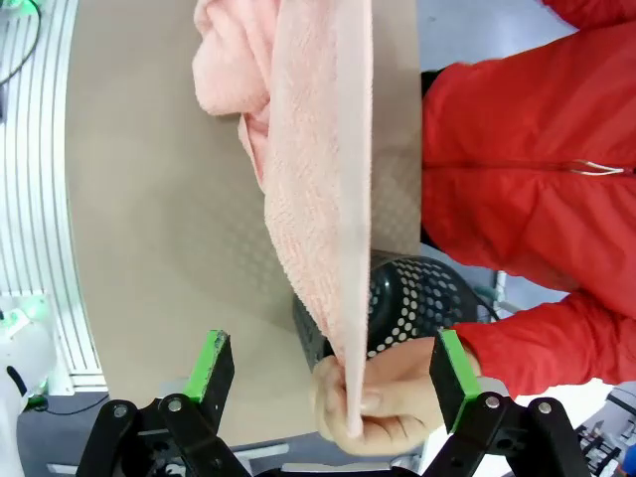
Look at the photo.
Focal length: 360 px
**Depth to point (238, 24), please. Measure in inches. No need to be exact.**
Roughly 16 in from the viewpoint.

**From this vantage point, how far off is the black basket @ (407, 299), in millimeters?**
That's 619 mm.

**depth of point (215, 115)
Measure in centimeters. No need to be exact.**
That's 51 cm.

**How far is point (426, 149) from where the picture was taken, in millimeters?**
The camera is 625 mm from point (426, 149).

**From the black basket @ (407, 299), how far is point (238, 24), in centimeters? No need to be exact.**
~51 cm

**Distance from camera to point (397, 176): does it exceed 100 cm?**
no

